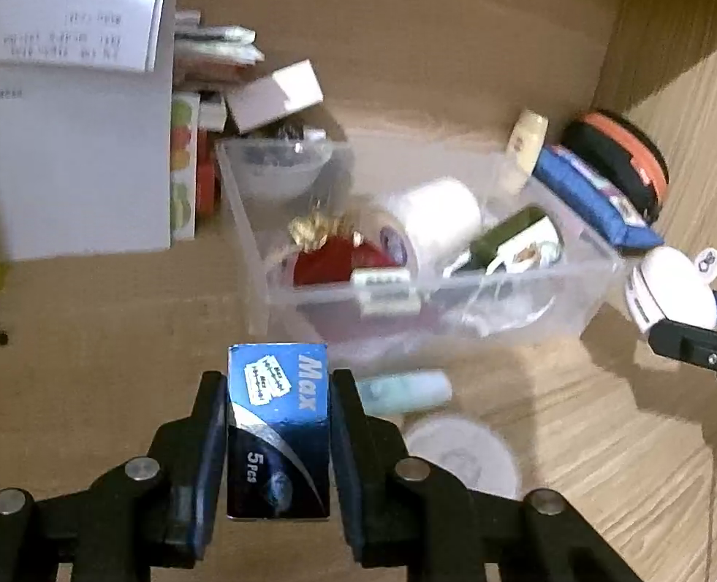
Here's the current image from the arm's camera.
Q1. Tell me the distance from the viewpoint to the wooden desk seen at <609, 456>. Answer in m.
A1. 0.247

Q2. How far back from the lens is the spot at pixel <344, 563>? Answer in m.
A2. 0.169

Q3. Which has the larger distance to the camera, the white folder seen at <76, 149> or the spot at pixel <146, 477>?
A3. white folder seen at <76, 149>

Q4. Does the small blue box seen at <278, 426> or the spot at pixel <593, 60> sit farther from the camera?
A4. spot at pixel <593, 60>

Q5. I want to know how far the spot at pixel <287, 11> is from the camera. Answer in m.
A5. 0.332

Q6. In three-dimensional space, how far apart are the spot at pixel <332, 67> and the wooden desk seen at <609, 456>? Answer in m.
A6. 0.392

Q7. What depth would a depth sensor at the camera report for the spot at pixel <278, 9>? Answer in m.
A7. 0.328

